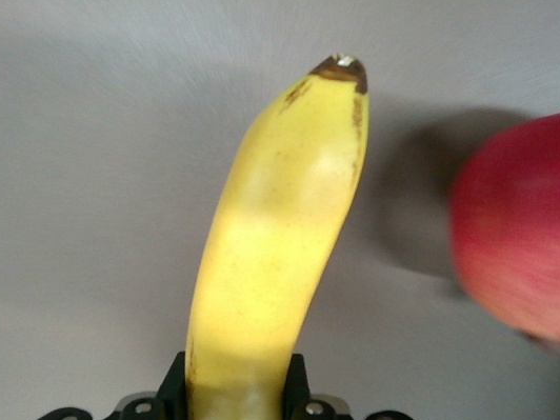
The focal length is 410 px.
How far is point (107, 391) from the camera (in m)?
0.254
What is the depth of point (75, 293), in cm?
23.3
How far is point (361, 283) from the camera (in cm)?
20.5
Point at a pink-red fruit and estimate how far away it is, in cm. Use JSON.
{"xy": [528, 253], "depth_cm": 12.3}
